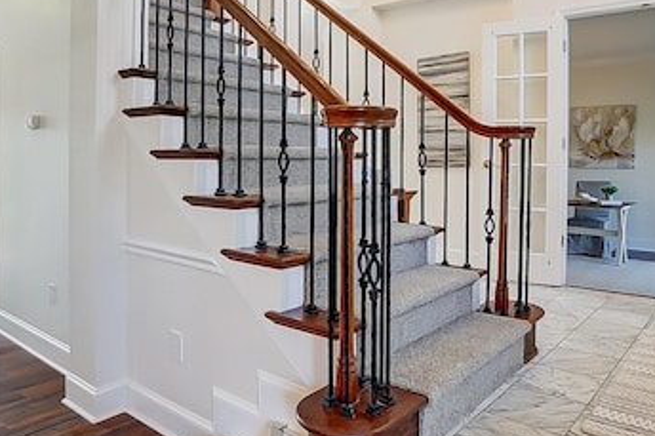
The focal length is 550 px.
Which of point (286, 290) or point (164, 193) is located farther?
point (164, 193)

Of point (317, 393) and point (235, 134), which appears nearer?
point (317, 393)

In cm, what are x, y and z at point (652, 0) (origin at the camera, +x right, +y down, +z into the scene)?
(233, -156, 380)

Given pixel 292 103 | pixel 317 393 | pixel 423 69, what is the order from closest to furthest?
pixel 317 393, pixel 292 103, pixel 423 69

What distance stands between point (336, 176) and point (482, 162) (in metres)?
3.37

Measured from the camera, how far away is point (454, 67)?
497 centimetres

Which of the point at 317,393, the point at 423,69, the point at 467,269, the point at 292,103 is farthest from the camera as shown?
the point at 423,69

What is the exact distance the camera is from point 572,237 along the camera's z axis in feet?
21.7

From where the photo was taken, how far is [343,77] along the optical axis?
17.9ft

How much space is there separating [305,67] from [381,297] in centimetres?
83

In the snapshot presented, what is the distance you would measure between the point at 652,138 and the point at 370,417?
6.58 m

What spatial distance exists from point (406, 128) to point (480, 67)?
90 centimetres

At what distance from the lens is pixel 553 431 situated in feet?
6.83

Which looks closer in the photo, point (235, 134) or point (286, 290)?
point (286, 290)

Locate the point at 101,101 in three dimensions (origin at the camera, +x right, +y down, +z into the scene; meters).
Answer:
(-1.07, -0.56, 2.57)

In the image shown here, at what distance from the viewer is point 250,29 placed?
2090 millimetres

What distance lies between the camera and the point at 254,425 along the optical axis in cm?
218

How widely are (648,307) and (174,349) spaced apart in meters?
3.13

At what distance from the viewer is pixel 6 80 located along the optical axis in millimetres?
3768

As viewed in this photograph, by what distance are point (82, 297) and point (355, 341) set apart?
60.5 inches

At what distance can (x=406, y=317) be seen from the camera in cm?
223

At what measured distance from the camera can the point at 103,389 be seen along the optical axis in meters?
2.73

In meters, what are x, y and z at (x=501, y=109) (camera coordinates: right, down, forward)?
(1.47, -0.92, 4.55)
